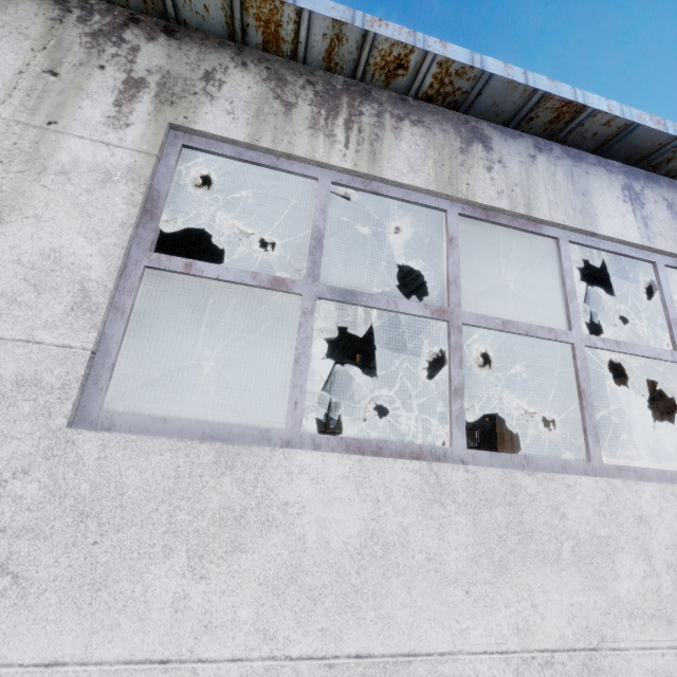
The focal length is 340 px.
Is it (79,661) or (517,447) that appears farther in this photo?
(517,447)

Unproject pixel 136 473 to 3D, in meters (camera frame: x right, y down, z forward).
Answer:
(-1.03, 0.69, 1.73)

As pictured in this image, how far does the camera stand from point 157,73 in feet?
8.17

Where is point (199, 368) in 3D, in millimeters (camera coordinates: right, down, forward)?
(-4546, 985, 11062)

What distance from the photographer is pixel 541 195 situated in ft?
10.1

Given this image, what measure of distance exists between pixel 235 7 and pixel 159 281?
464 centimetres

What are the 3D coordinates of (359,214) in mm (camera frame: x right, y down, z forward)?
(297, -1789, 4871)

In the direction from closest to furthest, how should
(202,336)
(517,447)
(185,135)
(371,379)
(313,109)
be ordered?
1. (185,135)
2. (313,109)
3. (202,336)
4. (371,379)
5. (517,447)

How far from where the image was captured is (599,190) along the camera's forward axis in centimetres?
328

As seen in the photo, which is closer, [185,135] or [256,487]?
[256,487]

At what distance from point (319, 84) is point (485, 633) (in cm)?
401

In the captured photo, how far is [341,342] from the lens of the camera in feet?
40.1

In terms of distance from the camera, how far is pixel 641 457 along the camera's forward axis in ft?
40.9

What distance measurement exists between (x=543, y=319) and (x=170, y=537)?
8.97m

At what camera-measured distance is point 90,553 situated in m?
1.59

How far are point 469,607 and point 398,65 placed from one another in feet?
12.7

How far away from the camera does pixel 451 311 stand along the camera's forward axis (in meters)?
2.54

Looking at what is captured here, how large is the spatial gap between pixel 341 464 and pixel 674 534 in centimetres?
242

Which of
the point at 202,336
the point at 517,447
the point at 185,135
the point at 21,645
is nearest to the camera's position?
the point at 21,645

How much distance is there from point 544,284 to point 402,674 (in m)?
6.48

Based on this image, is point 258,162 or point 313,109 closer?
point 258,162

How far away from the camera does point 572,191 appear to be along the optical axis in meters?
3.18

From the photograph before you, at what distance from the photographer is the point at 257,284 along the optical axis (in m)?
2.25
